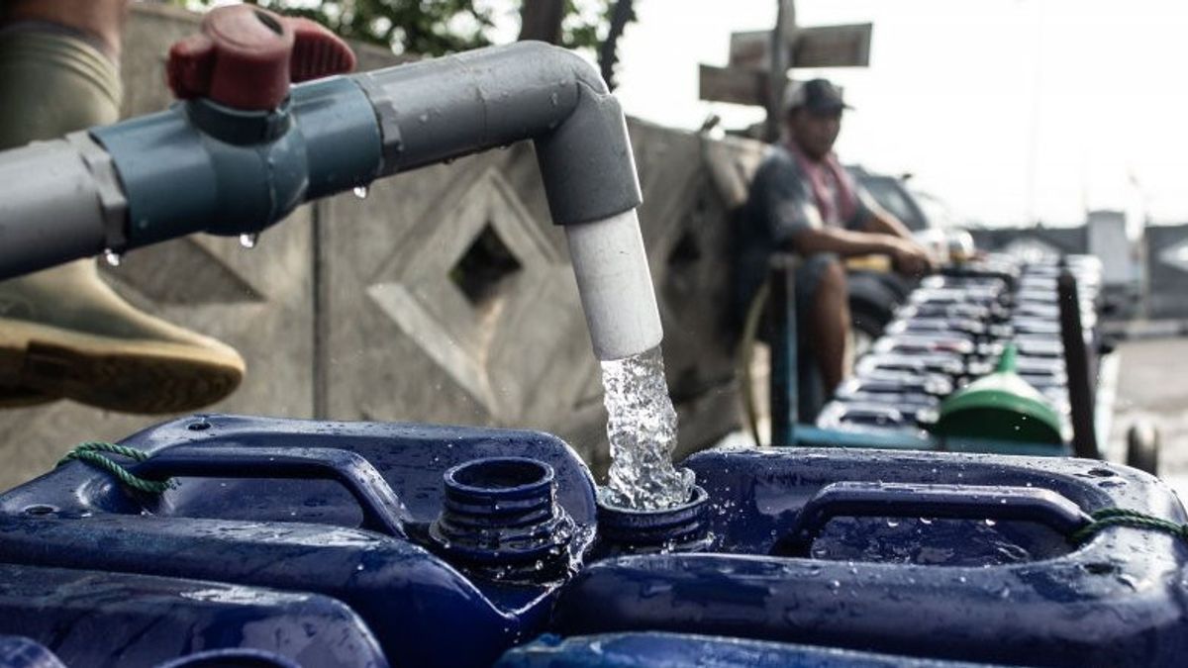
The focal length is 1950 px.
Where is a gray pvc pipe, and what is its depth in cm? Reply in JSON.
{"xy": [563, 160], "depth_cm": 95.0}
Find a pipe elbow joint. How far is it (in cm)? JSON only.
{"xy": [586, 148], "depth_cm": 94.8}
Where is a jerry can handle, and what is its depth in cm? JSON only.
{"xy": [928, 508], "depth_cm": 86.4}
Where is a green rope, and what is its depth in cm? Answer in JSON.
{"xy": [115, 467], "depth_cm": 97.9}
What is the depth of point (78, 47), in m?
1.38
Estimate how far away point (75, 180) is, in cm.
79.0
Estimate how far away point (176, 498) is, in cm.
102.0
